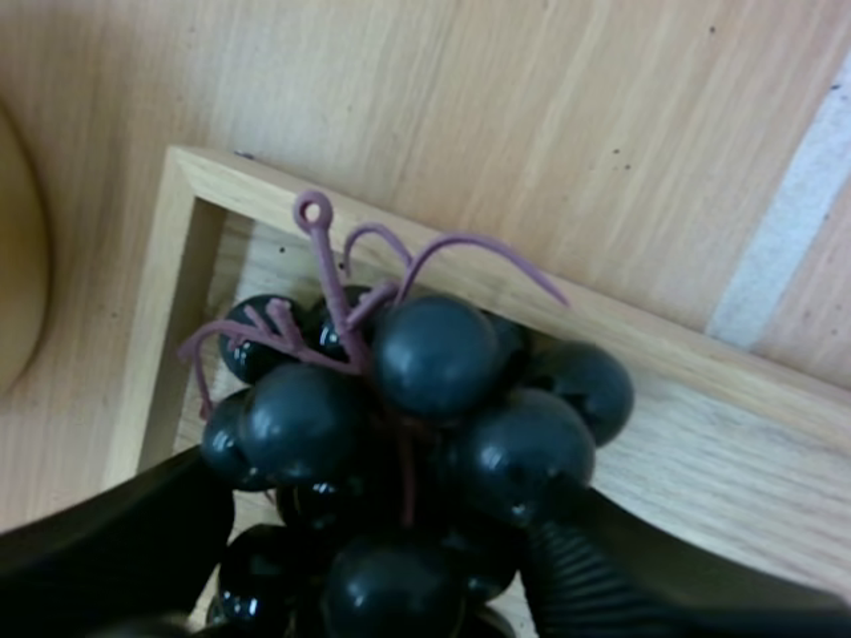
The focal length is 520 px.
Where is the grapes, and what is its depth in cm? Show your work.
Location: (432, 358)
Edges: (404, 413), (469, 305)
Size in the image = sqrt((469 - 404)^2 + (413 - 305)^2) = 126 px
True size: about 1.9 cm
Distance = focal length * true size / size in the image = 520 * 1.9 / 126 = 7.8 cm
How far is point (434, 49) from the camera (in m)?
0.113
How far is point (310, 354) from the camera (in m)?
0.090
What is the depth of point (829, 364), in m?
0.117
